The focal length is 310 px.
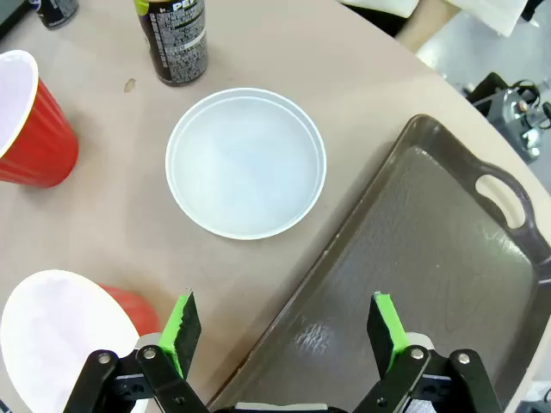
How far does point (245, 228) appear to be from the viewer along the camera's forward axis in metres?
0.248

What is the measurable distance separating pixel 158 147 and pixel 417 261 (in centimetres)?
25.1

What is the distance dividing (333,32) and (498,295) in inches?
13.29

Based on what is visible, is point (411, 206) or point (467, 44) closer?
point (411, 206)

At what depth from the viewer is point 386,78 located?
0.295 metres

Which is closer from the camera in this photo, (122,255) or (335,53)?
(122,255)

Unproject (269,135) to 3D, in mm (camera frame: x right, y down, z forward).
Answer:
(-6, -64, 254)

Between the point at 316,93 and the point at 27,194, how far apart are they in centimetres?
29.5

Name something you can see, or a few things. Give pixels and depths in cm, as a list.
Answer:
- bowl (246, 164): 25.9 cm

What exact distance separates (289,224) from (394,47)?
0.254 meters

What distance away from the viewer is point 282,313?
0.708 feet

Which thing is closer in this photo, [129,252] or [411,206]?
[129,252]

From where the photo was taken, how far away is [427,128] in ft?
0.885

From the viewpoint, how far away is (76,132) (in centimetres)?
24.6

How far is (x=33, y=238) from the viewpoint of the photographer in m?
0.225

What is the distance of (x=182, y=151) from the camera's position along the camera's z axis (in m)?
0.223

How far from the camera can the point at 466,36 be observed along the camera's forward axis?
54.38 inches

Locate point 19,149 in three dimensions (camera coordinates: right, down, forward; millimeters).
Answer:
(-163, -41, 147)
